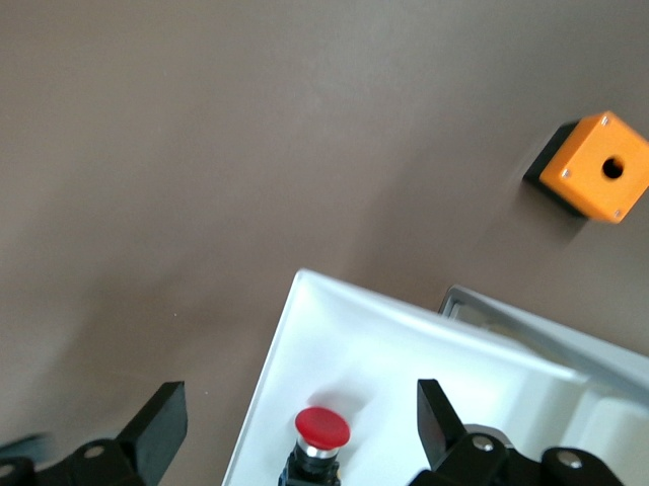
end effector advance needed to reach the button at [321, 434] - 8 cm
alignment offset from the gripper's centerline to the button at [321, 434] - 1 cm to the right, 8 cm down
